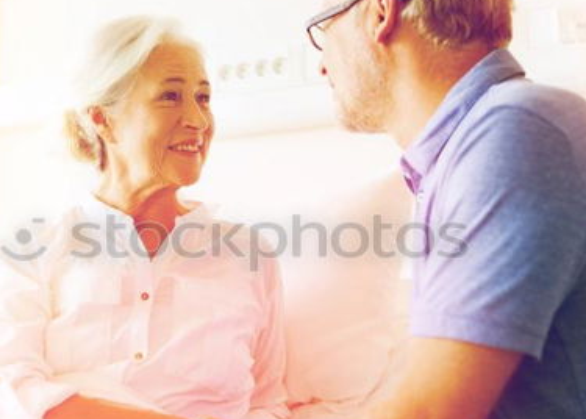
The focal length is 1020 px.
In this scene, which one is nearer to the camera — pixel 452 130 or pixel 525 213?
pixel 525 213

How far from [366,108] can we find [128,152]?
0.53 meters

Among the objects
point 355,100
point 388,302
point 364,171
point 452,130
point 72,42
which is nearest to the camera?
point 452,130

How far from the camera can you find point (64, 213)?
1.55m

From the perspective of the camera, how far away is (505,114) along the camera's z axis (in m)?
0.91

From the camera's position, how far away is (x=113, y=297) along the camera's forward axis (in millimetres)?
1443

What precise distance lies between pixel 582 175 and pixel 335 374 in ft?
2.22

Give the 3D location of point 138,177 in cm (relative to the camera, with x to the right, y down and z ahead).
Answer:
(-25, -5, 162)

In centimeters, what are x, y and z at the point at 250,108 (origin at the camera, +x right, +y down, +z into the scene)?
(-9, -20, 205)

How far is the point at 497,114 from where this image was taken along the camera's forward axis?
0.92 metres

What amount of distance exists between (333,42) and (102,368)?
0.55m

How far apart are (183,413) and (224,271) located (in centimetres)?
24

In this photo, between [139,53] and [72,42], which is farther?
[72,42]

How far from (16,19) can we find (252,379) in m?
1.33

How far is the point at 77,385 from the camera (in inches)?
53.5

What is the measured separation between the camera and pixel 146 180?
1.62 m

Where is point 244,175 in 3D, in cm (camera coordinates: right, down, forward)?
(-10, -7, 207)

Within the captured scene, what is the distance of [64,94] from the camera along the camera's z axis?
1.74 m

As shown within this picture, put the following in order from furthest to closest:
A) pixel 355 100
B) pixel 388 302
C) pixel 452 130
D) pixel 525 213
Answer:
pixel 388 302 > pixel 355 100 > pixel 452 130 > pixel 525 213

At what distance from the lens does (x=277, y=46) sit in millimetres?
2082

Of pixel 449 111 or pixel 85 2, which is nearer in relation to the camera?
pixel 449 111

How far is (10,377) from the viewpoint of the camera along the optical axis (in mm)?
1330

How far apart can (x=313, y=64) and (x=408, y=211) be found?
0.54m
